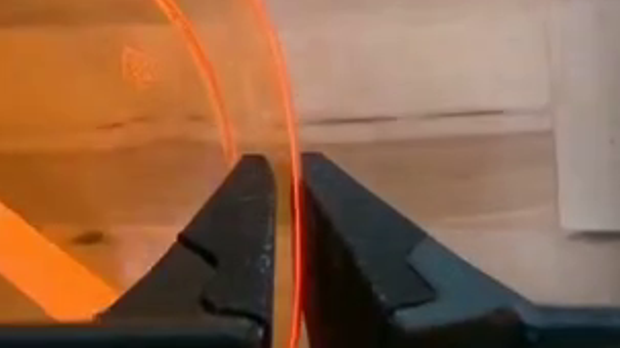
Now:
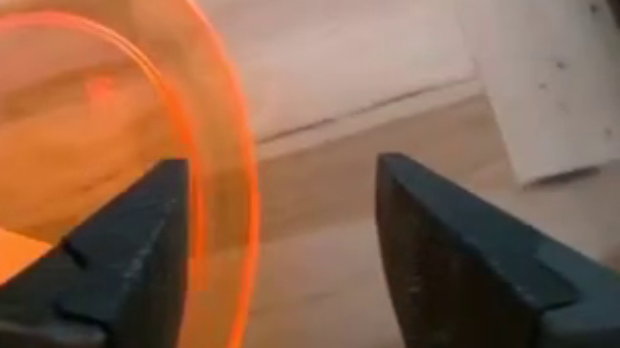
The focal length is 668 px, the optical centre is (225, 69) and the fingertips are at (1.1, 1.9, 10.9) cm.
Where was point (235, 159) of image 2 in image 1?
[271, 142]
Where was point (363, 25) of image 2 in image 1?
[441, 23]
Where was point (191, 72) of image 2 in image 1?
[233, 33]
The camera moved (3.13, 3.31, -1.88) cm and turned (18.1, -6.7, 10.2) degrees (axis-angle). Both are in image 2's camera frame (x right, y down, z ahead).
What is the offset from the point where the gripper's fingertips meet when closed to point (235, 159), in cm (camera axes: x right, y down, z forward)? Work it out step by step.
In image 1: (271, 142)
Lens distortion: small
Without the rotation = (271, 142) rotated by (-18.1, 6.7, -10.2) degrees = (392, 355)
Parallax in y = 355 - 159 = 196 px
Pixels from centre = 355 - 69 = 286 px
Depth = (focal length · move down - pixels from centre · move ahead) / parallax = (668 · 3.31 - 286 · (-1.88)) / 196 = (2211.08 - (-537.68)) / 196 = 2748.76 / 196 = 14.0 cm
Right of the camera = (x - centre x) · depth / focal length = (235 - 225) · 14.0 / 668 = 0.2 cm
Down from the camera = (y - centre y) · depth / focal length = (159 - 69) · 14.0 / 668 = 1.9 cm
From the fingertips = (right, down, depth) - fingertips = (0.2, 1.9, 14.0) - (1.1, 1.9, 10.9) = (-0.9, 0.0, 3.1) cm
Would the fingertips close on that exact spot? no
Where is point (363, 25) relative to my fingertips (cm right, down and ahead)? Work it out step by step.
In image 1: (441, 23)
Lens distortion: small
Without the rotation = (441, 23) rotated by (-18.1, 6.7, -10.2) degrees = (544, 191)
Parallax in x = 544 - 363 = 181 px
Pixels from centre = 544 - 225 = 319 px
Depth = (focal length · move right - pixels from centre · move ahead) / parallax = (668 · 3.13 - 319 · (-1.88)) / 181 = (2090.84 - (-599.72)) / 181 = 2690.56 / 181 = 14.9 cm
Right of the camera = (x - centre x) · depth / focal length = (363 - 225) · 14.9 / 668 = 3.1 cm
Down from the camera = (y - centre y) · depth / focal length = (25 - 69) · 14.9 / 668 = -1.0 cm
From the fingertips = (right, down, depth) - fingertips = (3.1, -1.0, 14.9) - (1.1, 1.9, 10.9) = (2.0, -2.9, 4.0) cm
Would the fingertips close on that exact spot? no
